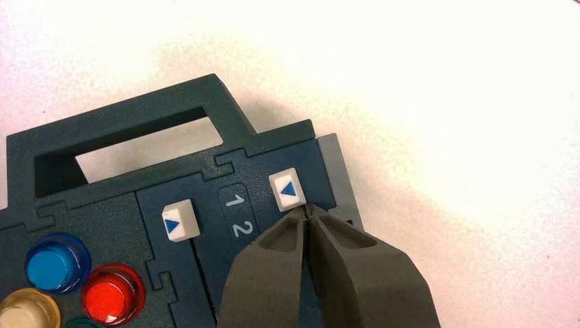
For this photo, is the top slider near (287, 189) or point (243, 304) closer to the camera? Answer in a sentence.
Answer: Between the top slider near (287, 189) and point (243, 304), the one closer to the camera is point (243, 304).
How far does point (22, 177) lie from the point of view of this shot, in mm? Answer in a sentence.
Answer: Seen from the camera, point (22, 177) lies at a depth of 154 millimetres.
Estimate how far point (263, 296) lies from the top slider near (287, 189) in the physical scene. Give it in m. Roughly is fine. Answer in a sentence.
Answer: The distance of the top slider near (287, 189) from point (263, 296) is about 0.08 metres.
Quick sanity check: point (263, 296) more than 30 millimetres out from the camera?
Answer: yes
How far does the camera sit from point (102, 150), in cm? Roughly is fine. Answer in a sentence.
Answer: Point (102, 150) has a depth from the camera of 24 centimetres.
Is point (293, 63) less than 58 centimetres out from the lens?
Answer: yes
